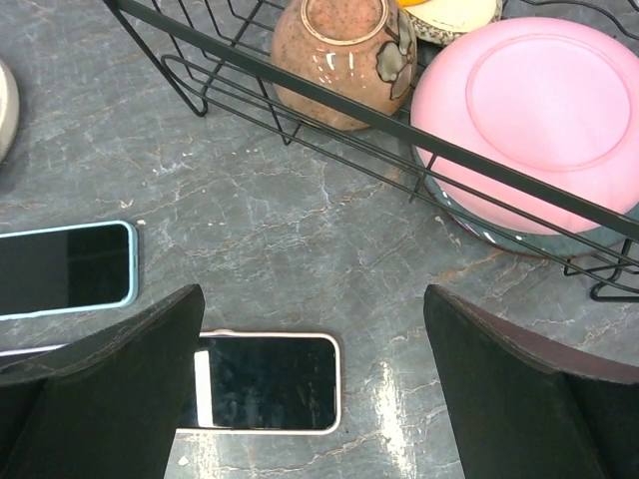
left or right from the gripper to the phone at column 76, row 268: left
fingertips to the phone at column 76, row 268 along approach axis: 118 millimeters
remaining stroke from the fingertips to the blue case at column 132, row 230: 147 millimeters
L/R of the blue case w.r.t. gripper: left
